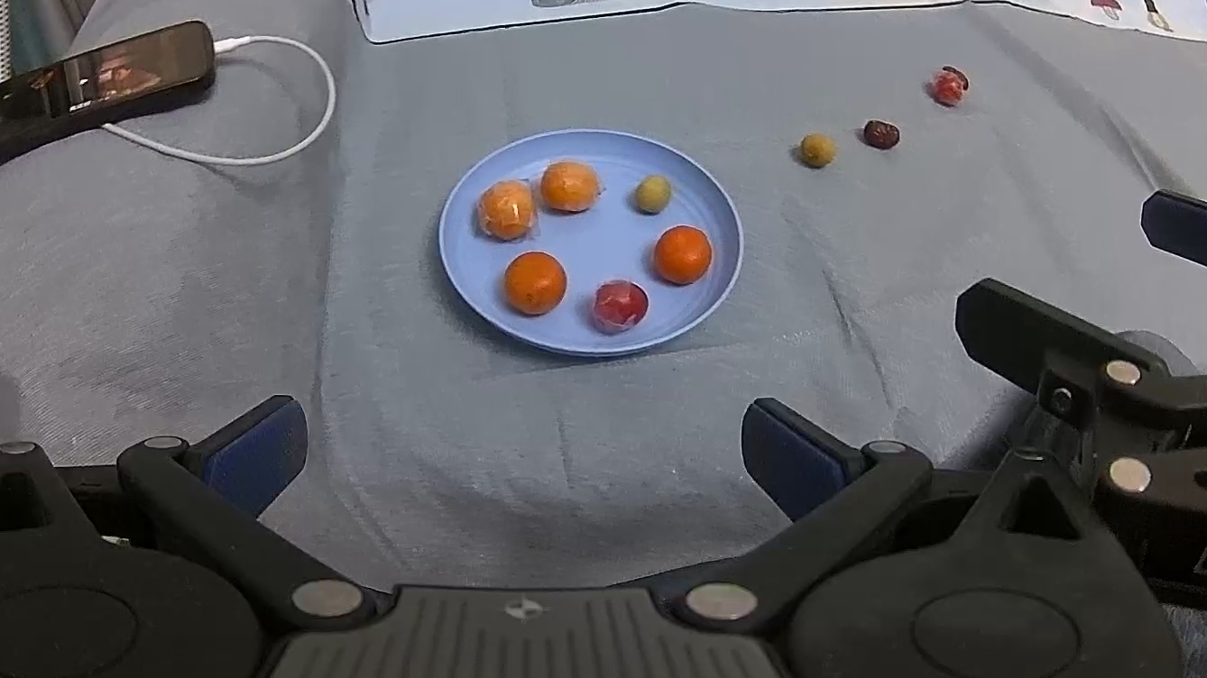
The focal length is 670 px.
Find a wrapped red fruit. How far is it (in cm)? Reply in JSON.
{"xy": [619, 305], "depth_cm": 39.4}
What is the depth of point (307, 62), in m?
0.442
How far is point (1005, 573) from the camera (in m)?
0.054
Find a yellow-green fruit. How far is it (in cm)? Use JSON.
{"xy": [817, 150], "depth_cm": 49.7}
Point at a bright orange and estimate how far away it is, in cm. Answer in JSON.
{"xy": [682, 255], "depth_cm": 41.9}
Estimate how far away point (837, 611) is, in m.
0.055
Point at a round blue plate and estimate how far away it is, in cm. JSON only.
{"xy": [694, 181], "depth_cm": 47.1}
